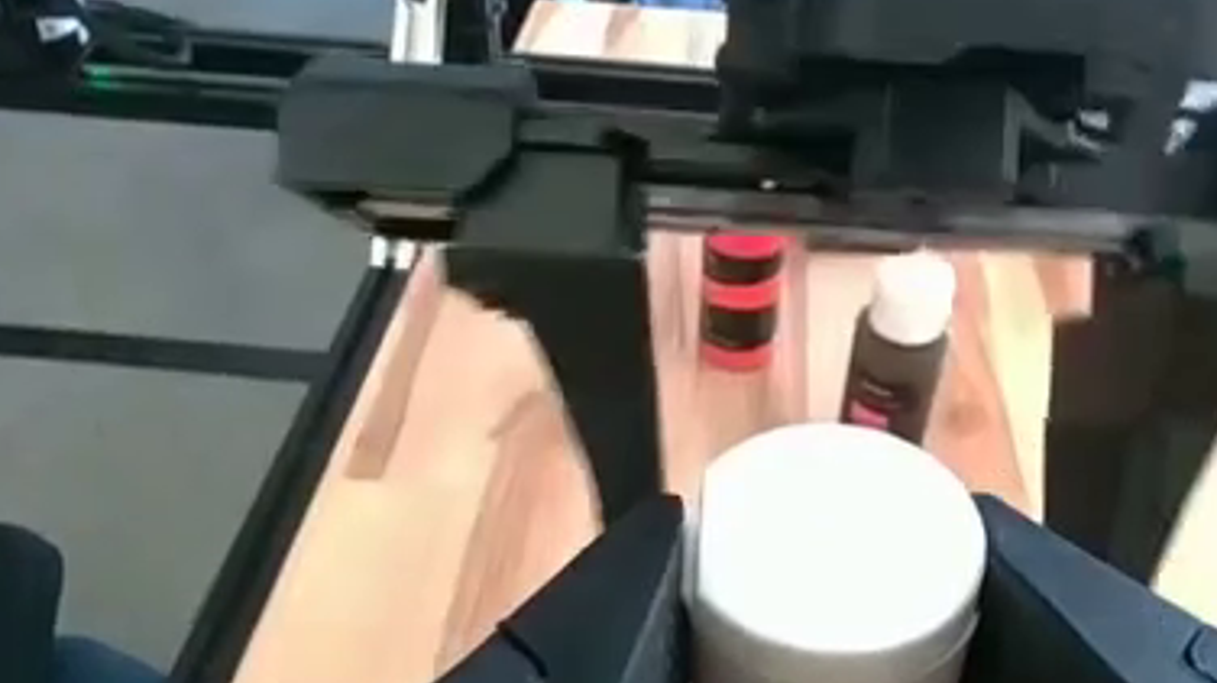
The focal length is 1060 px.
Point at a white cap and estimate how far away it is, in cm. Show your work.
Location: (914, 276)
Edge pixels: (872, 297), (953, 297)
Size in the image = 953 - 872 = 81 px
Physical size ≈ 2.7 cm
Distance from the camera = focal length * physical size / size in the image = 1060 * 2.7 / 81 = 35.3 cm
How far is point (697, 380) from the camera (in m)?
0.45
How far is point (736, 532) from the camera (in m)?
0.09
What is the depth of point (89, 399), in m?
1.54
